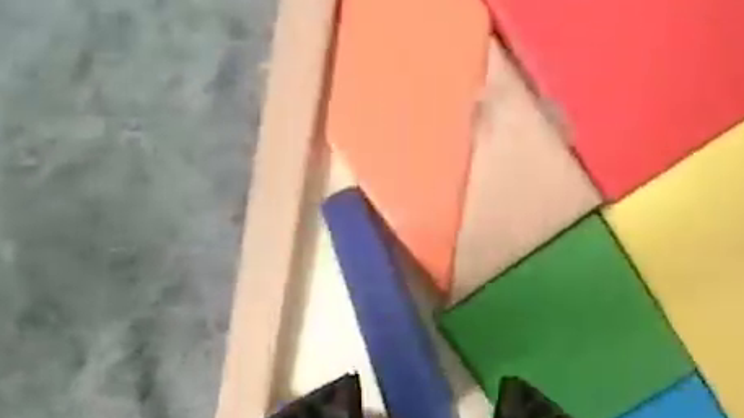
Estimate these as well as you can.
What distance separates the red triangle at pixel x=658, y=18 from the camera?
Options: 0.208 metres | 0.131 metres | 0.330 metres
0.131 metres
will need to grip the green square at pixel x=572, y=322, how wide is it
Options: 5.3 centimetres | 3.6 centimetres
3.6 centimetres
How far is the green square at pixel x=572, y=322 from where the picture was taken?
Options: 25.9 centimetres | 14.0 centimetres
14.0 centimetres
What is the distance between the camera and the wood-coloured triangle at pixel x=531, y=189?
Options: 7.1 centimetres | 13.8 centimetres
13.8 centimetres
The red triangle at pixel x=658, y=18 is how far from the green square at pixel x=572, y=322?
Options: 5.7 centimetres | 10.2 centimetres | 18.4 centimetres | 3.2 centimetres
5.7 centimetres
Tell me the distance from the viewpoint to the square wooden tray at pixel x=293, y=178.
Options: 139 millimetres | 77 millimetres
139 millimetres
